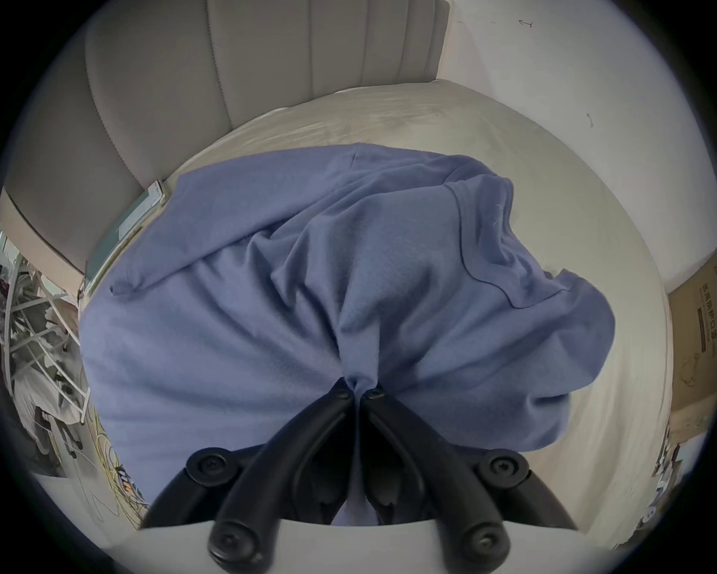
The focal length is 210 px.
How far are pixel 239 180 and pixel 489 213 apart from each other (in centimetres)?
26.1

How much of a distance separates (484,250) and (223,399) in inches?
10.04

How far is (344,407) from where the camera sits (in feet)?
0.262

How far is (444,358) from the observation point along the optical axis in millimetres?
142

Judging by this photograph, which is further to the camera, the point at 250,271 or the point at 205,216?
the point at 205,216

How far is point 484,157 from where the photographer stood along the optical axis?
27.4 centimetres

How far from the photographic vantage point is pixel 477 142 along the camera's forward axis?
0.300m

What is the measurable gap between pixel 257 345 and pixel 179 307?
9.5 cm

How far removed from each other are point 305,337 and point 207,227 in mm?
152

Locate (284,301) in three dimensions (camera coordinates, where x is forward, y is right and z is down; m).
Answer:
(0.147, -0.054, 0.010)

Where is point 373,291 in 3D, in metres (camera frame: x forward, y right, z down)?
(0.124, 0.009, 0.002)

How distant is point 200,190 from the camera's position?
0.182m

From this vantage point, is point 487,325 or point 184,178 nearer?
point 487,325

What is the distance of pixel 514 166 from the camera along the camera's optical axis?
0.913ft

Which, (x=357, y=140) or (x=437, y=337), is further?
(x=357, y=140)

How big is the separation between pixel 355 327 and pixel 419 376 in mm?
65

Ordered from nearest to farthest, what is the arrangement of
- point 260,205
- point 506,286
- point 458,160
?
point 506,286
point 260,205
point 458,160

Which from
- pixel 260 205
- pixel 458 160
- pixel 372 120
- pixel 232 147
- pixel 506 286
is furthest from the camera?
pixel 372 120

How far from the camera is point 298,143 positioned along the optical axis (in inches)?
10.29

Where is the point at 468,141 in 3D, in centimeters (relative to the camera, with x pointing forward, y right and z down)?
(29.6, 20.2, -26.9)

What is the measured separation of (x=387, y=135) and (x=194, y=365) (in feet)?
1.255

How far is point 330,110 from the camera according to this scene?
1.086 ft

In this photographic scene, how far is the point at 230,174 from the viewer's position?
0.189 meters
